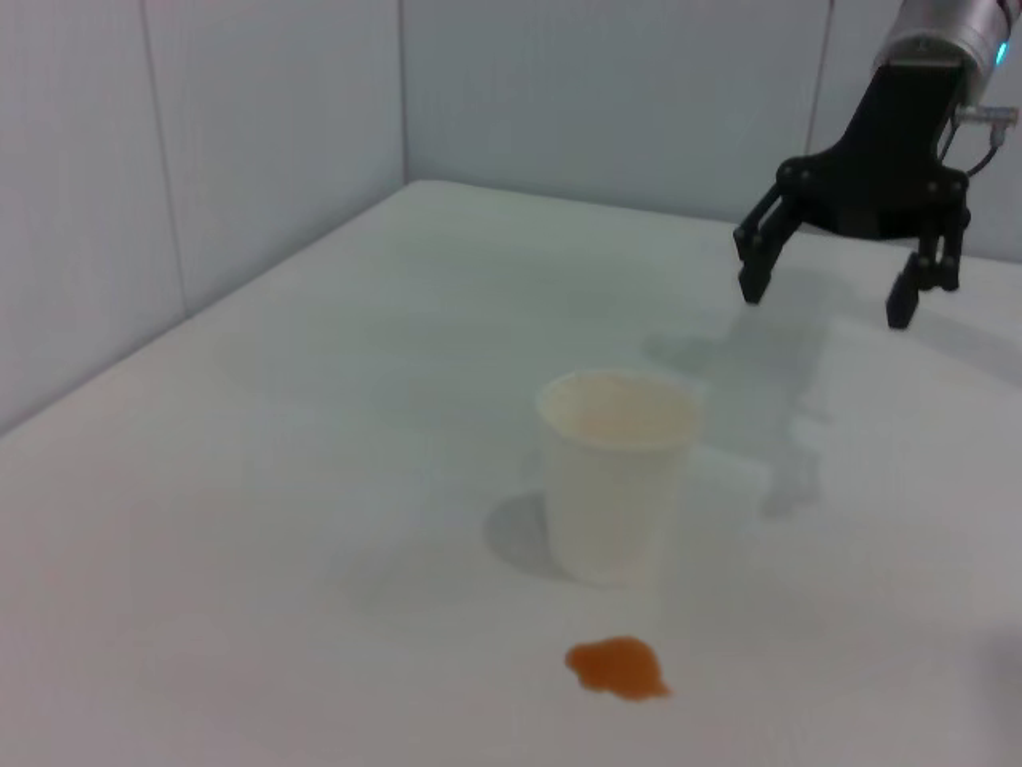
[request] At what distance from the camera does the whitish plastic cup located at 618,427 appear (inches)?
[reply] 18.3 in
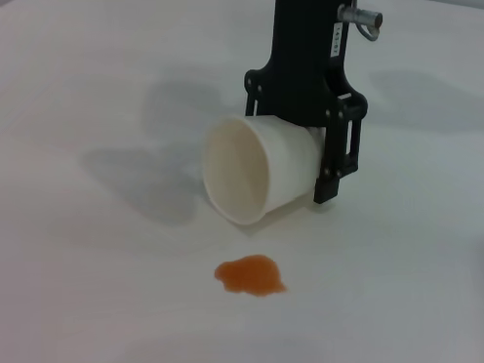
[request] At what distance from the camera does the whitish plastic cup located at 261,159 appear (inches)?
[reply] 15.2 in
